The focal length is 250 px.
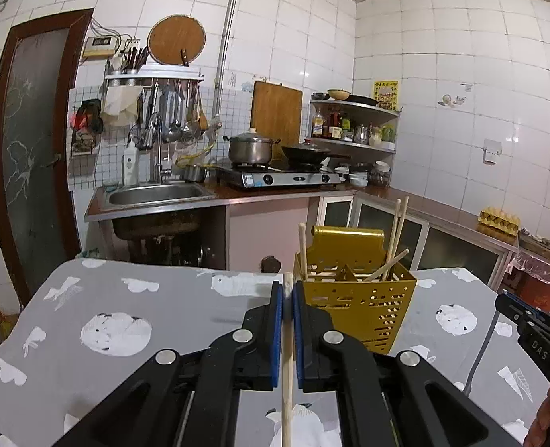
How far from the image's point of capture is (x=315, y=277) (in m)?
0.335

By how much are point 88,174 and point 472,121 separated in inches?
100.74

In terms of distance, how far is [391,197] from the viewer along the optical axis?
1.486 metres

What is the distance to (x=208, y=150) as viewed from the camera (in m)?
1.485

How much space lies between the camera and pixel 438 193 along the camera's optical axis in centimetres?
159.3

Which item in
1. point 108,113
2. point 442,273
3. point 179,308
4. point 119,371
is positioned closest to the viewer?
point 119,371

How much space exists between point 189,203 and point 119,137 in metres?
0.725

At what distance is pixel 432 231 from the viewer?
1191mm

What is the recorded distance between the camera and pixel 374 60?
5.915 ft

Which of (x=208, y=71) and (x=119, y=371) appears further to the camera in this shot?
(x=208, y=71)

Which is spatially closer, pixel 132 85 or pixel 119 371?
pixel 119 371

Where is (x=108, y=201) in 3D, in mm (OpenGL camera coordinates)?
(-737, 98, -904)

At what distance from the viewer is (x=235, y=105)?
1512 millimetres

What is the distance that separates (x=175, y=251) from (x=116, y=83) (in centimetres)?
105.8

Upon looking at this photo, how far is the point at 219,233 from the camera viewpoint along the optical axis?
3.872ft

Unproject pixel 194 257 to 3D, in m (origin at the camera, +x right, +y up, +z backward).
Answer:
(-0.487, -0.205, -1.429)

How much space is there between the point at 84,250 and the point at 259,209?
1.149m
